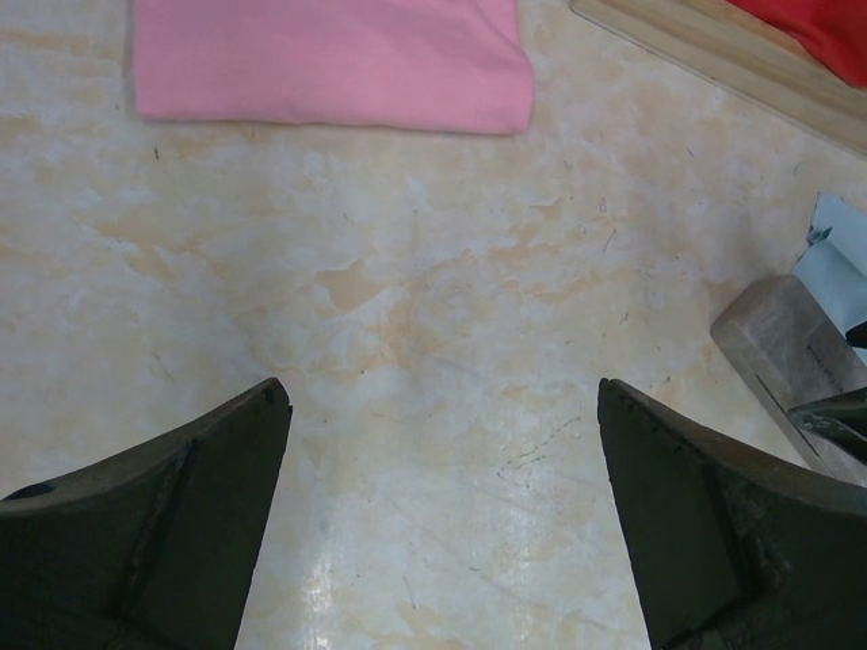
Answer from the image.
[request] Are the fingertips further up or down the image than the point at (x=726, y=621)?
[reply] Up
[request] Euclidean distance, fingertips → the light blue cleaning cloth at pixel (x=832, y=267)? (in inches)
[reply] Approximately 16.4 in
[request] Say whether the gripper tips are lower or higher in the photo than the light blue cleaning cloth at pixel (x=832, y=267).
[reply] Lower
